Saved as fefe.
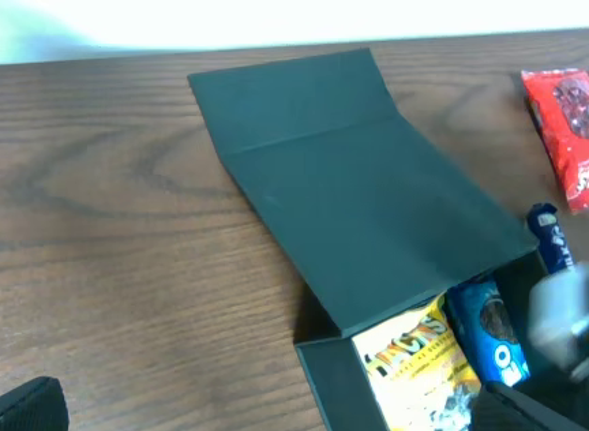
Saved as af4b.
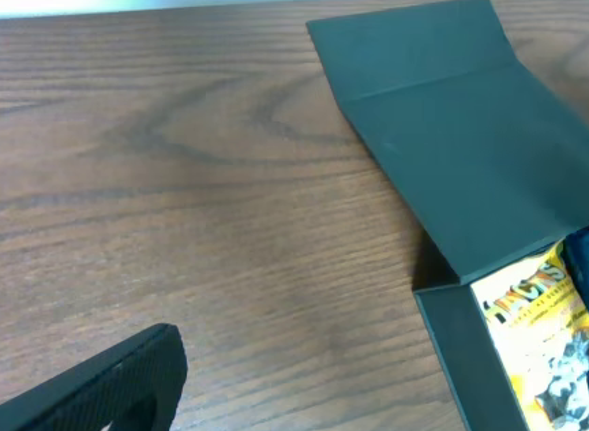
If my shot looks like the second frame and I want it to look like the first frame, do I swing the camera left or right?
Right.

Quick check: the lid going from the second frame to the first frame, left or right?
Left.

